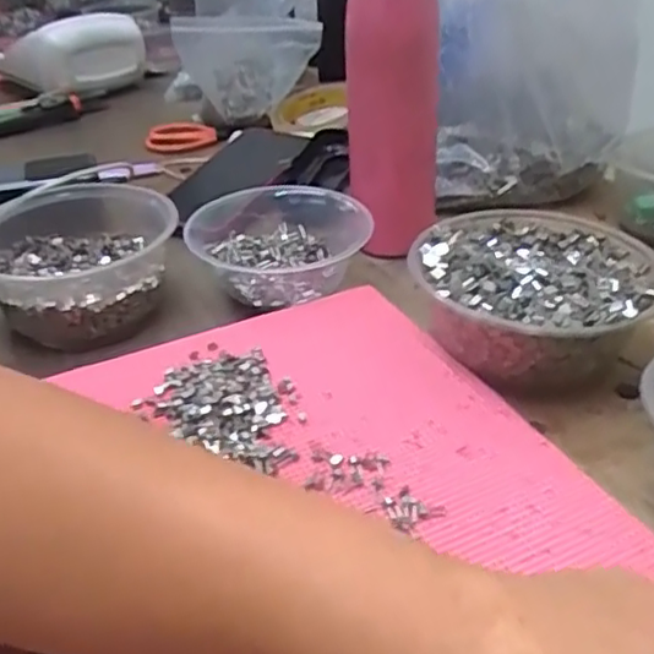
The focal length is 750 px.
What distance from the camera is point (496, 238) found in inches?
18.64

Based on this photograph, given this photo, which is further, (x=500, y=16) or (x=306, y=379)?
(x=500, y=16)

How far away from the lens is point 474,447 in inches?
14.62

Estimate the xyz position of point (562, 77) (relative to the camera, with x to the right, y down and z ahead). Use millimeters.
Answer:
(184, -195, 591)

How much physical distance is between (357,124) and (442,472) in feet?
0.849

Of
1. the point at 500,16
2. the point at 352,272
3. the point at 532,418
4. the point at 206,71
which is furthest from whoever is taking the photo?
the point at 206,71

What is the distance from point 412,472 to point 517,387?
95 mm

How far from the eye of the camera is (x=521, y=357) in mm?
400

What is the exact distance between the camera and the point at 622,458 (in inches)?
15.26

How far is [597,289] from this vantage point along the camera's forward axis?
0.402 m

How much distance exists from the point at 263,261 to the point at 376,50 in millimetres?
157

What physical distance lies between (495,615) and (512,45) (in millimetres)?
518

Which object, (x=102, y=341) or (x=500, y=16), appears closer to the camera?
(x=102, y=341)

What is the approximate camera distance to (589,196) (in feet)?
2.048

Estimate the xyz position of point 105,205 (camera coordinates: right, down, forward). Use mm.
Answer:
(-158, -87, 524)

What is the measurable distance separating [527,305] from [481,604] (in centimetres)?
22.9

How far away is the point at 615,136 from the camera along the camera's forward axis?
589mm

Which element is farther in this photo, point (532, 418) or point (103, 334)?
point (103, 334)

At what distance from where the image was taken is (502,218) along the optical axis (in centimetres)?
48.5

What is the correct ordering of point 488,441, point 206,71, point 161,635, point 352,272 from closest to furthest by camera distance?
point 161,635
point 488,441
point 352,272
point 206,71

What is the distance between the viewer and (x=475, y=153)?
613 millimetres

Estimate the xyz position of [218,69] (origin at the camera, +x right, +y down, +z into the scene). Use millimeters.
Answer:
(-127, -303, 865)

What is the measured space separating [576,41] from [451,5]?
0.103 metres
